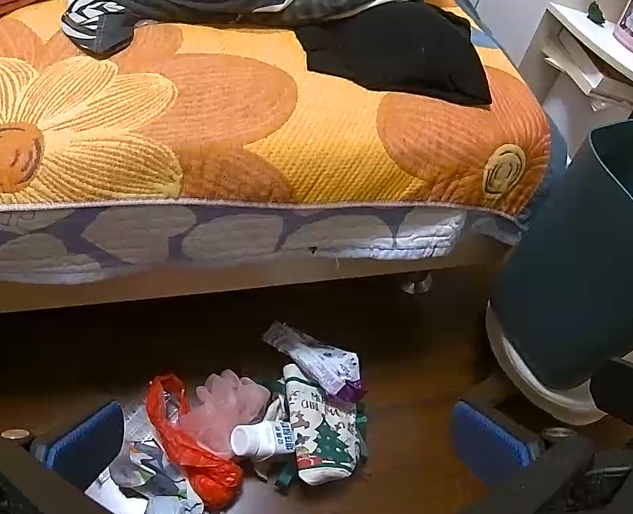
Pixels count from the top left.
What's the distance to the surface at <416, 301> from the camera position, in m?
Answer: 0.877
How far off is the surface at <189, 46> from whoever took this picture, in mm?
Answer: 527
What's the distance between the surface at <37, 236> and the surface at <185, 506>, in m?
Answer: 0.363
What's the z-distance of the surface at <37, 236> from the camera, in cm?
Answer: 43.2
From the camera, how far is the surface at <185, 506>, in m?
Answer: 0.557
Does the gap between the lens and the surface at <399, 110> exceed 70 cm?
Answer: no
